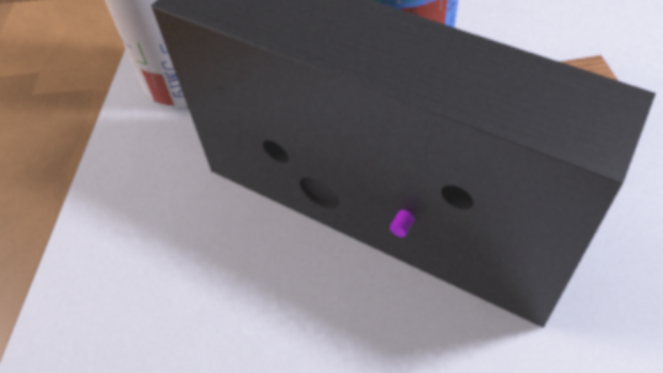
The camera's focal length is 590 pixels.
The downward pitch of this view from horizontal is 53 deg.
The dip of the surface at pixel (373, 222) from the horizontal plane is 90 deg.
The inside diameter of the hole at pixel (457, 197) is 0.5 inches.
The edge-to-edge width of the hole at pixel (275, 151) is 0.6 inches.
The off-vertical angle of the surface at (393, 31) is 90 deg.
